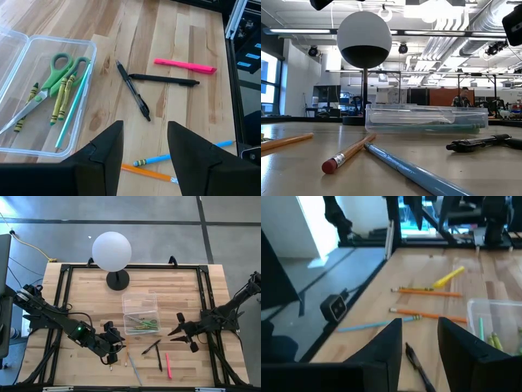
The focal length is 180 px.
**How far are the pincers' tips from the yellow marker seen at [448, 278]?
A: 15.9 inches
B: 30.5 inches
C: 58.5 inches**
A: 15.9 inches

